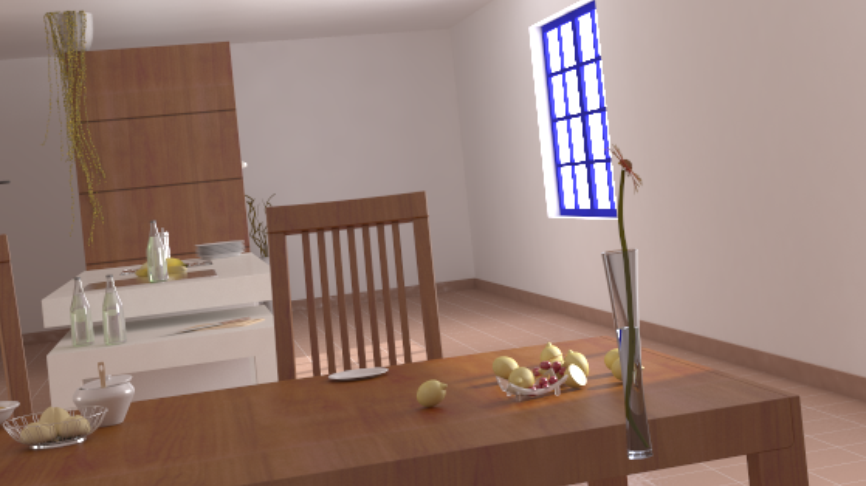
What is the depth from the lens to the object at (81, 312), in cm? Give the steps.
Edge pixels: (76, 277), (83, 346)
Actual span parallel to the image plane ≈ 23.3 cm
Apparent span = √((83 - 76)² + (346 - 277)²) = 69 px
Focal length ≈ 1370 px
Depth = focal length · actual span / apparent span = 1370 · 23.3 / 69 = 462.6 cm
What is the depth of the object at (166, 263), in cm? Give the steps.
Edge pixels: (139, 268), (188, 262)
Actual span parallel to the image plane ≈ 20.8 cm
Apparent span = √((188 - 139)² + (268 - 262)²) = 49 px
Depth = focal length · actual span / apparent span = 1370 · 20.8 / 49 = 581.6 cm
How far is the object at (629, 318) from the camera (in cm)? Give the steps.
Edge pixels: (619, 149), (631, 459)
Actual span parallel to the image plane ≈ 35.7 cm
Apparent span = √((631 - 619)² + (459 - 149)²) = 310 px
Depth = focal length · actual span / apparent span = 1370 · 35.7 / 310 = 157.8 cm
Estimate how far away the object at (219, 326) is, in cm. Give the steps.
Edge pixels: (178, 332), (262, 320)
Actual span parallel to the image plane ≈ 29.7 cm
Apparent span = √((262 - 178)² + (332 - 320)²) = 85 px
Depth = focal length · actual span / apparent span = 1370 · 29.7 / 85 = 478.7 cm
